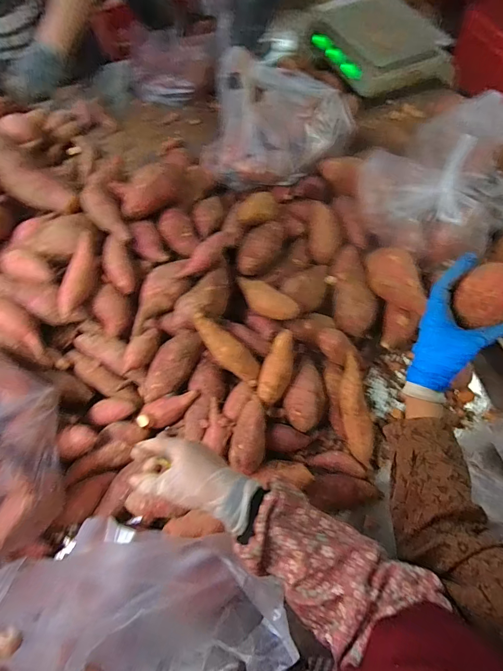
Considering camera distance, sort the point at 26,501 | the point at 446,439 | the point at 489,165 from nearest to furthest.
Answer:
the point at 446,439 → the point at 26,501 → the point at 489,165

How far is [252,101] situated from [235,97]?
0.128ft

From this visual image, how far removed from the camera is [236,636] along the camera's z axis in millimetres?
452

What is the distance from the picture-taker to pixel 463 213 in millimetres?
672

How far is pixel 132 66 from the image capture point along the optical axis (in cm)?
112.2

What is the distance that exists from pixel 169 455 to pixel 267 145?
639 mm

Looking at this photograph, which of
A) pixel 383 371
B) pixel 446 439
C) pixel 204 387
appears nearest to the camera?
pixel 446 439

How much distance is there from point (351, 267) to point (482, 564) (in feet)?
1.68

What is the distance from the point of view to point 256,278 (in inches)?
28.10

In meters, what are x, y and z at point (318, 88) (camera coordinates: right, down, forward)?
(0.142, -0.526, 0.777)

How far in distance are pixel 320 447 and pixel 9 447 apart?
0.48m

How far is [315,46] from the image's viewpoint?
3.662 ft

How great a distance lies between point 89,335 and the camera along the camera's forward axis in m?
0.67

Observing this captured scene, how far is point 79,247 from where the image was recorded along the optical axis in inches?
24.77

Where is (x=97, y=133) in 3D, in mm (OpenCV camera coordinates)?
(-446, -584, 1055)

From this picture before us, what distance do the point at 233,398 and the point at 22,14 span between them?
3.851 feet

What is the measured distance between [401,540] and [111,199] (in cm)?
69.6

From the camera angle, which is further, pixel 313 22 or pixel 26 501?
pixel 313 22

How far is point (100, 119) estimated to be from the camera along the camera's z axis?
103.3 centimetres

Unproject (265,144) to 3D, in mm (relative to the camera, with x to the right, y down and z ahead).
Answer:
(29, -394, 752)

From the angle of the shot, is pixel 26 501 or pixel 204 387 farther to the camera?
pixel 204 387

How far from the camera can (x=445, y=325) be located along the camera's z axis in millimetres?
447

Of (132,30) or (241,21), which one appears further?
(132,30)
